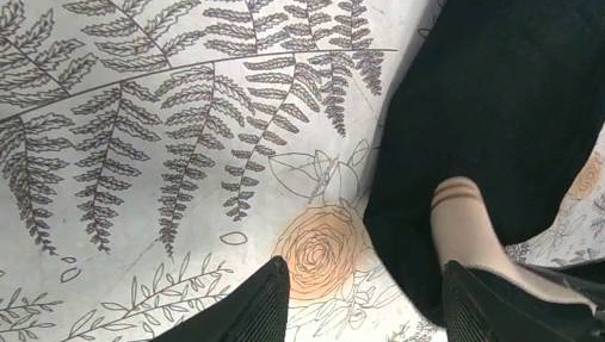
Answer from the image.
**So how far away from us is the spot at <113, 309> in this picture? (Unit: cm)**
roughly 15.1 cm

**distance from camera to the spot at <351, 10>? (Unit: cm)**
roughly 16.2 cm

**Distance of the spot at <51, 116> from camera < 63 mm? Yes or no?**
no

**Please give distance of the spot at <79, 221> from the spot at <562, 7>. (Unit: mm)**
roughly 179 mm

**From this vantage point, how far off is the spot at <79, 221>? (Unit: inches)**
roughly 5.5 in

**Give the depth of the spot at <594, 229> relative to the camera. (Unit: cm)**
roughly 30.8 cm

